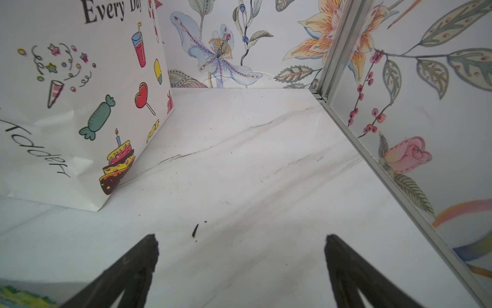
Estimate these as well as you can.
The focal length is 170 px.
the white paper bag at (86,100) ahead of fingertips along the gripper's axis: 0.079 meters
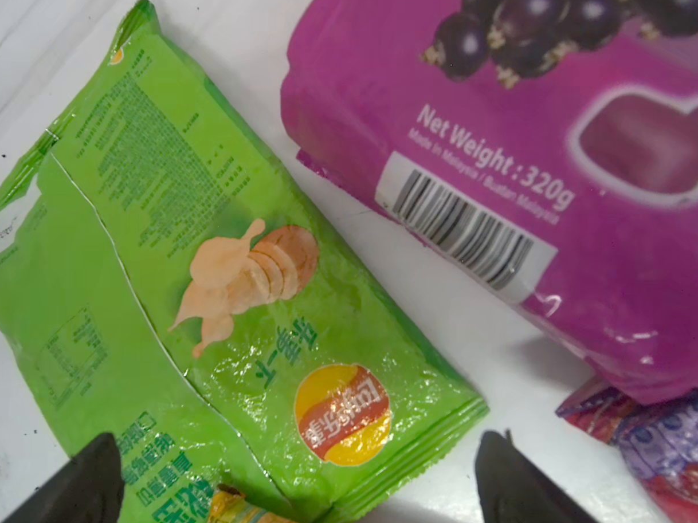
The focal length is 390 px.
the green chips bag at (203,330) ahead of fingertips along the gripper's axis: 0.064 meters
